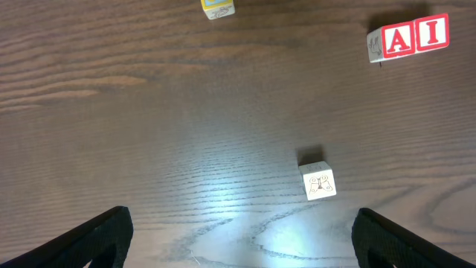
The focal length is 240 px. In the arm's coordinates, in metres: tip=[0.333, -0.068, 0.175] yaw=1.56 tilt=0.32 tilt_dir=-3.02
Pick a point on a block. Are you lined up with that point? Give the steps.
Block: at (316, 171)
Where the gripper would land: (246, 141)
Gap right in the image: about 0.073 m
Gap up in the image: about -0.024 m
Image right, in the arm's axes = (cos(yaw), sin(yaw)) = (cos(1.56), sin(1.56)) = (0.011, 1.000)
Image up, in the arm's axes = (-sin(yaw), cos(yaw)) = (-1.000, 0.011)
Move = gap right * image right + gap up * image up = 0.073 * (0.011, 1.000) + (-0.024) * (-1.000, 0.011) = (0.025, 0.073) m
Target = tip + move = (0.333, -0.068) + (0.025, 0.073) = (0.358, 0.005) m
Distance to move = sqrt(0.025^2 + 0.073^2) = 0.077 m
Lined up (within 0.02 m)? 0.077 >= 0.02, so no
